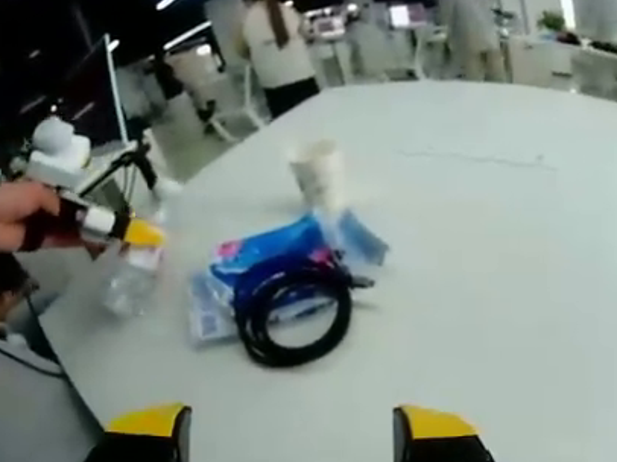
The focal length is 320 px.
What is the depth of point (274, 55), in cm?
177.6
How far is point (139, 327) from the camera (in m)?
0.362
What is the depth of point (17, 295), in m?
1.083
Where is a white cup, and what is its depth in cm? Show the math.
Location: (318, 161)
Edge pixels: (299, 186), (344, 170)
Apparent span = sqrt((344 - 299)**2 + (186 - 170)**2) = 48 px
Real span ~ 6.1 cm
Depth = focal length * real span / apparent span = 320 * 6.1 / 48 = 40.7 cm
